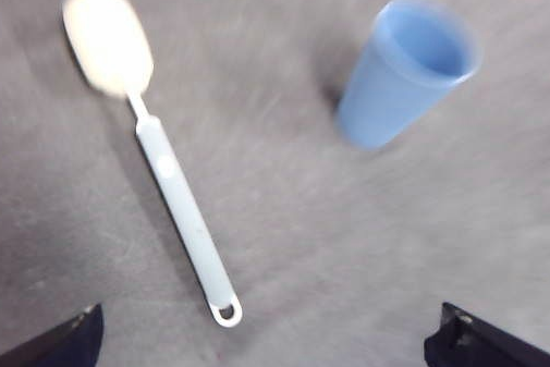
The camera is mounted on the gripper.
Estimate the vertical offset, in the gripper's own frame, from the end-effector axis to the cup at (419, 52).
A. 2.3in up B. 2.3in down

A

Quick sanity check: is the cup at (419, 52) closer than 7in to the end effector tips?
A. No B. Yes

A

